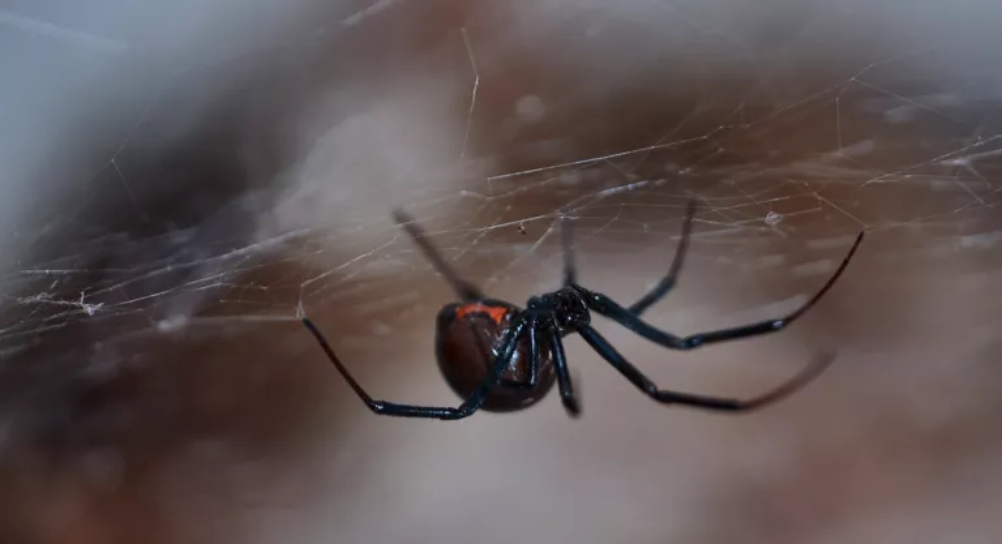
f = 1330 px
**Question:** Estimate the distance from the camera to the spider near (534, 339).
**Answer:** Roughly 0.086 metres.

